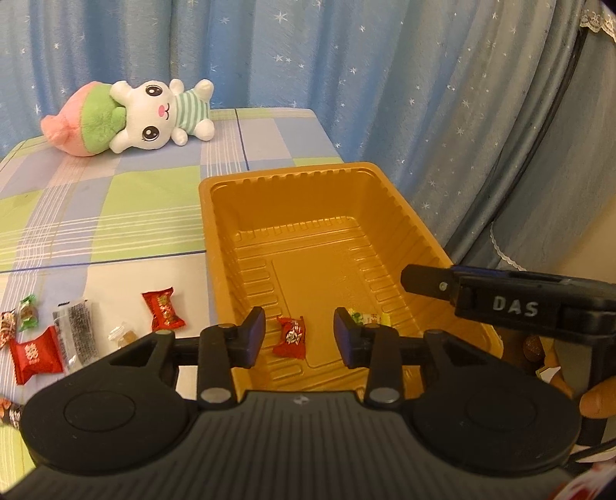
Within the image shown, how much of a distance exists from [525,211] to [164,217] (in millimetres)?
1142

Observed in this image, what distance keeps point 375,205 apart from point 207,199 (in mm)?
193

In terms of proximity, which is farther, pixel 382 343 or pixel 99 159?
pixel 99 159

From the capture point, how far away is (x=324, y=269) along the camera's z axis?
315 millimetres

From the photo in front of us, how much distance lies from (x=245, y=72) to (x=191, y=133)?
270mm

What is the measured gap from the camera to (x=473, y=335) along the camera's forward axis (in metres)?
0.21

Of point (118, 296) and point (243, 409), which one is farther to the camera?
point (118, 296)

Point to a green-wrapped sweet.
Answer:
(28, 312)

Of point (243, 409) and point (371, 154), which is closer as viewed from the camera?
point (243, 409)

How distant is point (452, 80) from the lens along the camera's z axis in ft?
2.36

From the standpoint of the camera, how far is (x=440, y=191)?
1.10 meters

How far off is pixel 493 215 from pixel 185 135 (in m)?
1.20

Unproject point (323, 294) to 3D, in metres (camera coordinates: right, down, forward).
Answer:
(0.023, 0.052, 0.293)

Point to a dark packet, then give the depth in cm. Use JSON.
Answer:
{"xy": [75, 334], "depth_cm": 19.9}

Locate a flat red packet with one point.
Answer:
(34,354)

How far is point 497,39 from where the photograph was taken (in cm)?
61.1

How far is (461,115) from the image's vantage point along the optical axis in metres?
0.85

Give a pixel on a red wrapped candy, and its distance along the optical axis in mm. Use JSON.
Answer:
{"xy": [291, 337], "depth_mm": 240}

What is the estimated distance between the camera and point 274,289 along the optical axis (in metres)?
0.29

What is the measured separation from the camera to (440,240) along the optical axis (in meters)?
1.24

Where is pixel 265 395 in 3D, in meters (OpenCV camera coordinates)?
(-0.008, 0.036, 0.061)

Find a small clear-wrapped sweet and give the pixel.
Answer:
[122,334]

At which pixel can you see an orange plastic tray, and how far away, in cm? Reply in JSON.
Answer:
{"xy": [303, 180], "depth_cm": 32.4}
